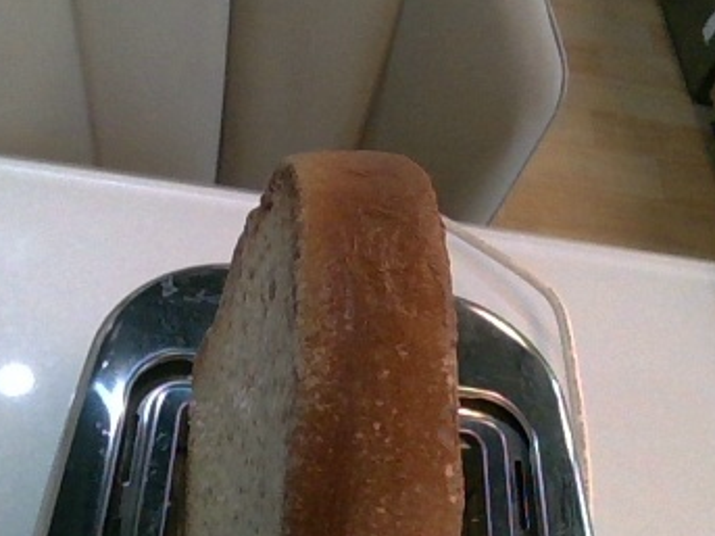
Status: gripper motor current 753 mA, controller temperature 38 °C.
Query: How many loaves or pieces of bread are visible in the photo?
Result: Only one
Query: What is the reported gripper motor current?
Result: The reported gripper motor current is 753 mA.
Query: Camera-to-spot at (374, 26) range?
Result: 72.7 cm.
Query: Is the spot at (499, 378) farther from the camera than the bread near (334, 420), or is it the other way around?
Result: The spot at (499, 378).
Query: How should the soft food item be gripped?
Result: Gently, to avoid crushing it
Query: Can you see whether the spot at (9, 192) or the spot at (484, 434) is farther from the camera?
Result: The spot at (9, 192).
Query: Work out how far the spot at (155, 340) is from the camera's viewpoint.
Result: 24.6 cm.
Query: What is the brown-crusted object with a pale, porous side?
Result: It is a piece of bread.
